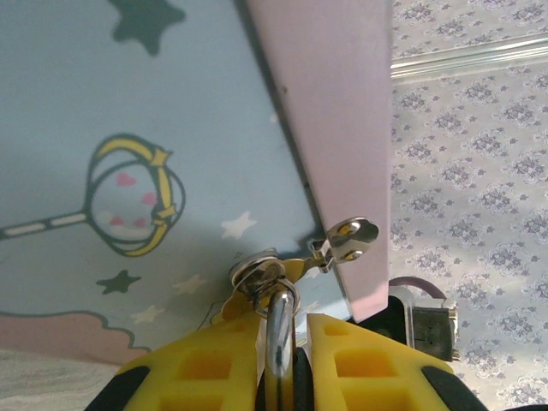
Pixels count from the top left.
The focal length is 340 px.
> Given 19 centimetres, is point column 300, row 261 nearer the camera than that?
Yes
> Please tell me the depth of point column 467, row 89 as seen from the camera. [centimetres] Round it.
~71 centimetres
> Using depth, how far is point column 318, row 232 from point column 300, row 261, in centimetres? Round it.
~1 centimetre
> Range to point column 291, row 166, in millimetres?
~63 millimetres
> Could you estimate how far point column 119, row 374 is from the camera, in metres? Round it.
~0.06 metres
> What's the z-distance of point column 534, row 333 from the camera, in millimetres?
~584 millimetres
